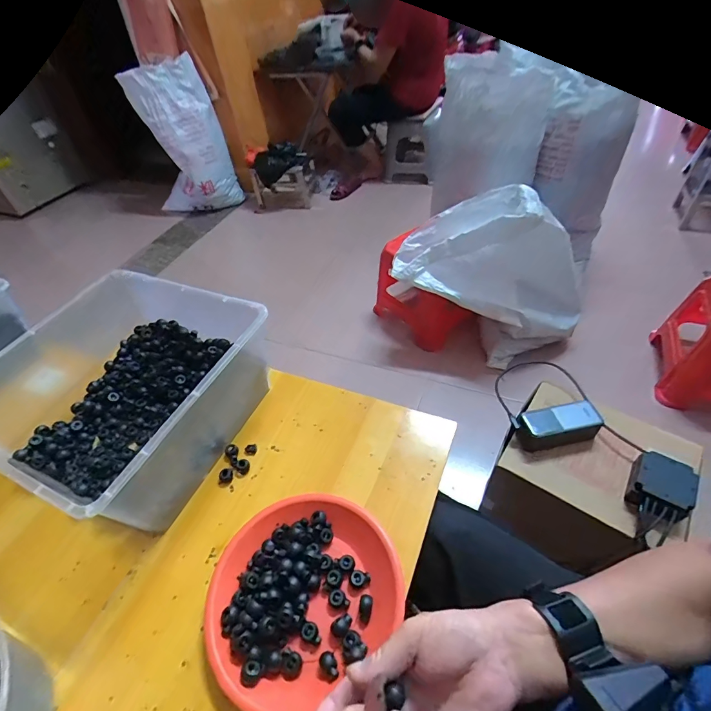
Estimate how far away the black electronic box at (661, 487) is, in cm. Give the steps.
Endpoints: (625, 488), (698, 488)
Real size: about 11.4 cm
Apparent size = 698 - 625 = 73 px
Focal length: about 400 px
Depth = focal length * real size / apparent size = 400 * 11.4 / 73 = 62.5 cm
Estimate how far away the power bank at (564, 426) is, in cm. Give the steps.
Endpoints: (515, 434), (601, 417)
Real size: about 15.8 cm
Apparent size = sqrt((601 - 515)^2 + (434 - 417)^2) = 88 px
Depth = focal length * real size / apparent size = 400 * 15.8 / 88 = 71.8 cm
